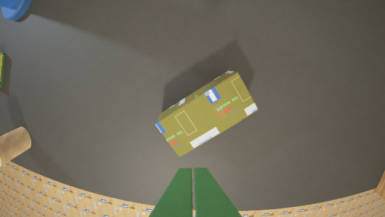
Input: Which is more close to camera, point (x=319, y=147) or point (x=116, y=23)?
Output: Point (x=116, y=23), it seems.
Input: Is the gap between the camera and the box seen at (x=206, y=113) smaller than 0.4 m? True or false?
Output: True
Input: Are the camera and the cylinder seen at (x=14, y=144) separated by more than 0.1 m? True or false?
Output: True
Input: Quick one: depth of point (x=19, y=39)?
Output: 0.199 m from the camera.
